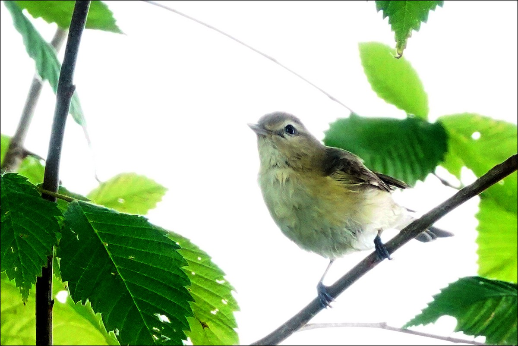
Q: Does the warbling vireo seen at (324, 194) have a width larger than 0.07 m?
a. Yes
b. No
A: b
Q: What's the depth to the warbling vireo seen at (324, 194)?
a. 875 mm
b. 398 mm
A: b
